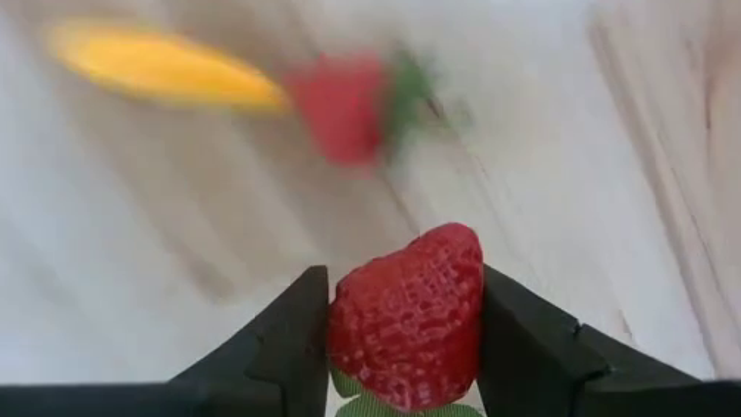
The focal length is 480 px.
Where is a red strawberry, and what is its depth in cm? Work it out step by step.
Position in the image: (402, 338)
Edges: (399, 410), (409, 245)
Span in pixels = √((409 - 399)² + (410 - 245)²) = 165 px
Actual span ≈ 3.0 cm
Depth = focal length · actual span / span in pixels = 480 · 3.0 / 165 = 8.7 cm
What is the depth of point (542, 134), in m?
0.160
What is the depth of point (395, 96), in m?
0.144
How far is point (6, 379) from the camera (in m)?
0.184
